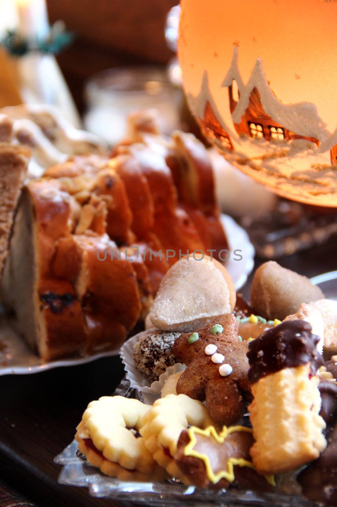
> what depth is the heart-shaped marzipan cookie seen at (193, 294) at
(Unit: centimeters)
Approx. 34.5 centimeters
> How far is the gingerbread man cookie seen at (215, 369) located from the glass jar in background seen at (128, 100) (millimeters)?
Approx. 477 millimeters
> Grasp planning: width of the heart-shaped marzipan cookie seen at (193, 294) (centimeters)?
Approx. 3.7 centimeters
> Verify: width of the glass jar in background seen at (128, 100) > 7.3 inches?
No
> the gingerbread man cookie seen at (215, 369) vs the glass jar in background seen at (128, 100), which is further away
The glass jar in background
